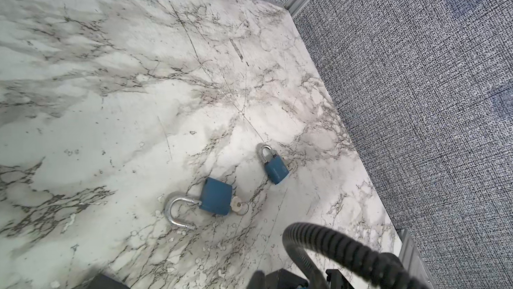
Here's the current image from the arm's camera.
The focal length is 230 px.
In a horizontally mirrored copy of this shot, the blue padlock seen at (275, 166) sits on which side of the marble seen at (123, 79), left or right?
left

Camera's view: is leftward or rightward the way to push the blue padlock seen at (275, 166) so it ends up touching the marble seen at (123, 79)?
leftward

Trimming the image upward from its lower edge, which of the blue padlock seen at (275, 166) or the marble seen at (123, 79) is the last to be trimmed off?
the marble

